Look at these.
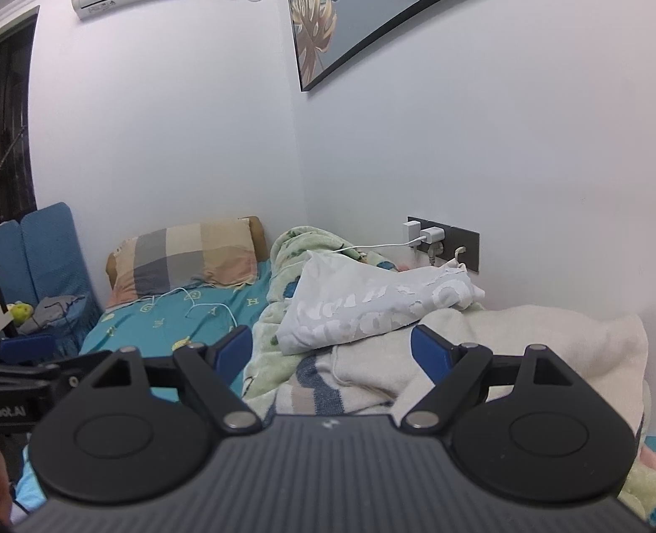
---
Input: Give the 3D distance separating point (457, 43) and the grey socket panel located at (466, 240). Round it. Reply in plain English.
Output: ~0.43 metres
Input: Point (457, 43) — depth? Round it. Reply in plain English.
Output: It's 0.48 metres away.
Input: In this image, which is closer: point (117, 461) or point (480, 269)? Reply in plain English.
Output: Point (117, 461) is the nearer one.
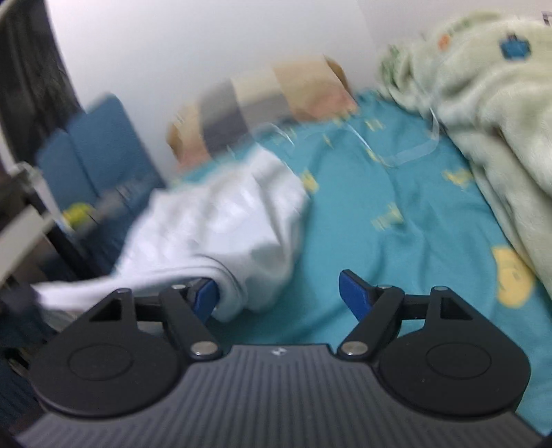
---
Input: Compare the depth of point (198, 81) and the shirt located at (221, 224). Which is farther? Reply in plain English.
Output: Point (198, 81) is further away.
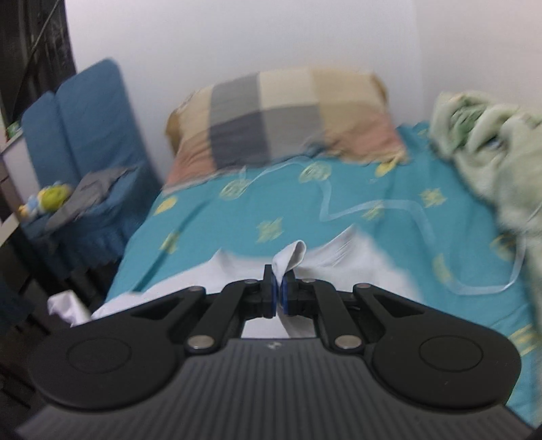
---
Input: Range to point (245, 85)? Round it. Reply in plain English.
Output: Estimated at 0.75 metres.
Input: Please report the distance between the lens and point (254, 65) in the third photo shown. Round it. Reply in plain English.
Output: Close to 0.87 metres.
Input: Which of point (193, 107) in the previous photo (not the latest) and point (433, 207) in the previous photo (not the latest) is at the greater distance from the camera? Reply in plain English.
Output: Point (193, 107) in the previous photo (not the latest) is farther.
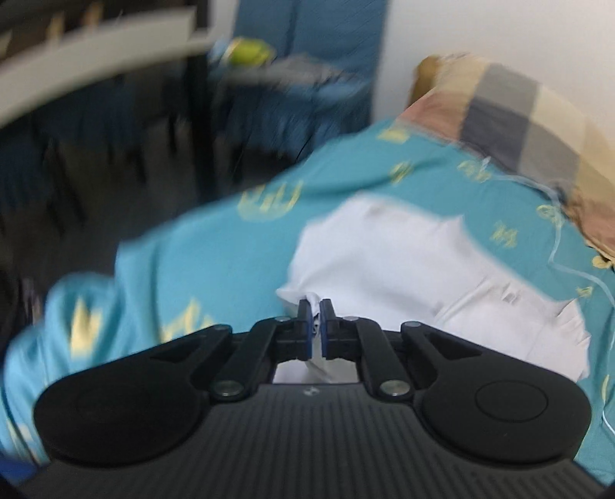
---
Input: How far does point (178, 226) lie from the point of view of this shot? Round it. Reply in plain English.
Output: It's 0.33 metres away.
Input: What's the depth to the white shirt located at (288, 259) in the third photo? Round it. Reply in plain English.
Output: Approximately 0.13 metres.
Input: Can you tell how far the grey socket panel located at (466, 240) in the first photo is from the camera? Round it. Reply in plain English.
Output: The grey socket panel located at (466, 240) in the first photo sits about 0.64 metres away.
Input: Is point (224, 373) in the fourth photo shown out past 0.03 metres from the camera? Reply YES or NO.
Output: YES
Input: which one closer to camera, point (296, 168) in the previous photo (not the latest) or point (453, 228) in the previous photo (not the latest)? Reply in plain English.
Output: That's point (453, 228) in the previous photo (not the latest).
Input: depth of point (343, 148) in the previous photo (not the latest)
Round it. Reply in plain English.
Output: I'd estimate 0.67 metres.
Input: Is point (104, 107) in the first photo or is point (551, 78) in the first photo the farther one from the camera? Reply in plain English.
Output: Looks like point (104, 107) in the first photo.
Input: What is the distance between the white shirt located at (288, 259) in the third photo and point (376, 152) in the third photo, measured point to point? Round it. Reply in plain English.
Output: Looks like 0.60 metres.
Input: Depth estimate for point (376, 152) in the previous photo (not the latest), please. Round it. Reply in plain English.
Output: Roughly 0.63 metres.
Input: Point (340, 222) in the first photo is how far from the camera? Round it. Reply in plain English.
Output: Depth: 1.32 metres.
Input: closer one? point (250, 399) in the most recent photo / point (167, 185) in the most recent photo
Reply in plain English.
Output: Point (250, 399) in the most recent photo.
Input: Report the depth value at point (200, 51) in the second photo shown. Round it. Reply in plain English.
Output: The depth is 1.00 metres.
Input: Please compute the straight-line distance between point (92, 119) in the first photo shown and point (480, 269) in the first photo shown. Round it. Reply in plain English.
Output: Roughly 1.88 metres in a straight line.
